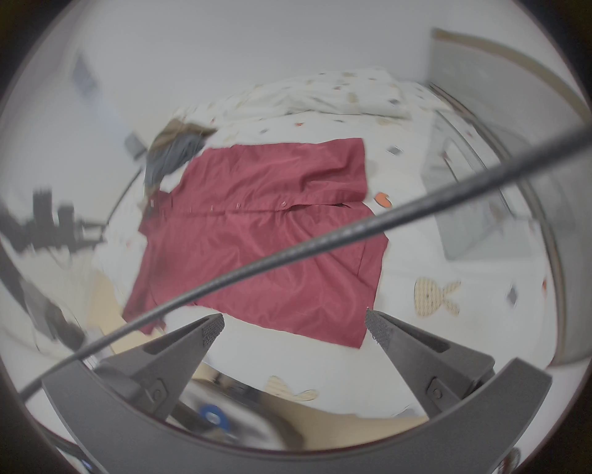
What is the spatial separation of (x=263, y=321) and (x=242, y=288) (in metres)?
0.065

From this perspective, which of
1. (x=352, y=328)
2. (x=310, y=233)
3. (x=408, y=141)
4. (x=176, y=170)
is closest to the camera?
(x=352, y=328)

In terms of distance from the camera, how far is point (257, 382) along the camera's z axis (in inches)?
7.44

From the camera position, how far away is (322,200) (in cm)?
28.3

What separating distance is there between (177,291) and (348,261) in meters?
0.329

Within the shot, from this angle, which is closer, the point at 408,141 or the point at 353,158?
the point at 353,158

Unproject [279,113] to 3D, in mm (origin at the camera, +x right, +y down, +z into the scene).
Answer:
(-70, -529, 571)

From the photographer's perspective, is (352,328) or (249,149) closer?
(352,328)

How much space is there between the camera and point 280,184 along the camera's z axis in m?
0.322

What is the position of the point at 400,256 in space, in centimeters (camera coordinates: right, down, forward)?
(16.5, 2.9, 22.2)

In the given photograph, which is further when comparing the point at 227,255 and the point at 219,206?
the point at 219,206

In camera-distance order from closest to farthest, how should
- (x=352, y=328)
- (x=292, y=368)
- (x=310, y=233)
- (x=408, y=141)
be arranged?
1. (x=352, y=328)
2. (x=292, y=368)
3. (x=310, y=233)
4. (x=408, y=141)

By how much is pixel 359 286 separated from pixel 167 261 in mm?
412

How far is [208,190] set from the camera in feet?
1.349

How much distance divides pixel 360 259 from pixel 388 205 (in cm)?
12.3

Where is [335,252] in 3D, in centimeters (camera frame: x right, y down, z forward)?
(5.9, 2.2, 23.2)

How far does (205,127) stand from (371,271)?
3.140 feet

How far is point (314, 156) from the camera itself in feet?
1.045

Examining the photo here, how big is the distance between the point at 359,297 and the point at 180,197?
578 millimetres

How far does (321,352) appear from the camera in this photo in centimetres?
19.1

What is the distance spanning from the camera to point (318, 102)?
48.1 cm

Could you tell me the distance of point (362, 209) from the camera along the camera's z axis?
26.5 centimetres

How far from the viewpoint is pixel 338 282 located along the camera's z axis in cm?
19.1
